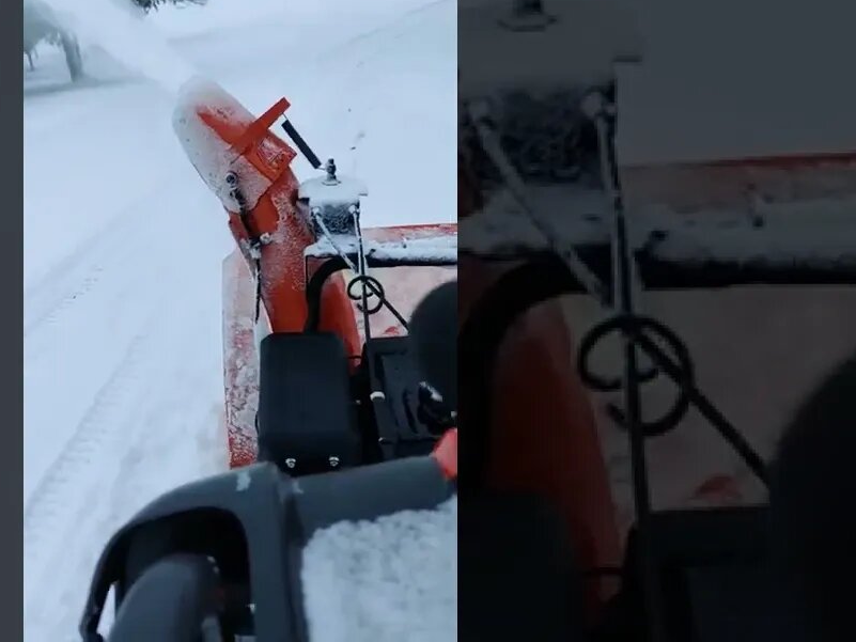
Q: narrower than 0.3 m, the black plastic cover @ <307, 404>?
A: yes
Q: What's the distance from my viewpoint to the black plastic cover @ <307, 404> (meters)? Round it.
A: roughly 2.4 m
